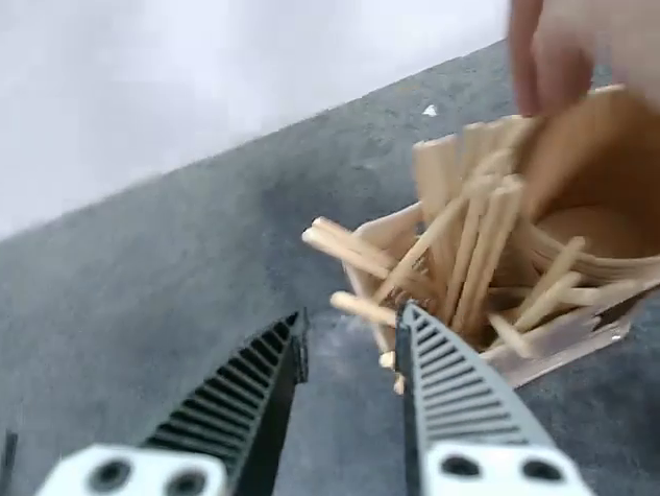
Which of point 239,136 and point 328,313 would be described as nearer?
point 328,313

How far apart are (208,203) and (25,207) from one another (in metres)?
0.187

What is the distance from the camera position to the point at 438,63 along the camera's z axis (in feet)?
1.402

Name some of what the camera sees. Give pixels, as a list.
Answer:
- cup (594, 174)
- chopsticks (474, 250)
- basket (564, 348)

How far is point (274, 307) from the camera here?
380 mm

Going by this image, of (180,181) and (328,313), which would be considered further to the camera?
(180,181)

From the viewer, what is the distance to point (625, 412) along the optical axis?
0.280m

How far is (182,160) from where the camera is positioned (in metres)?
0.460

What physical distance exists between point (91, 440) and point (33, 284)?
0.575 ft

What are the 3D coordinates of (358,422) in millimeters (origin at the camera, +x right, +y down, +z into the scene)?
(20, 121, 327)

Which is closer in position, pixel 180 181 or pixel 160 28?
pixel 160 28

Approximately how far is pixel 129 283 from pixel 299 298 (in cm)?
16.9

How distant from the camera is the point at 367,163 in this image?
406 millimetres

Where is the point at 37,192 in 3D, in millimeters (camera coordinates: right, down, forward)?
(-280, -53, 451)

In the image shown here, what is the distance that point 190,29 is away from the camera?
345 millimetres

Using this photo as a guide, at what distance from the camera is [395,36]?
15.84 inches

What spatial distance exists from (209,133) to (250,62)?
8.5 cm

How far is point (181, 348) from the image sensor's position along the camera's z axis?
0.392m
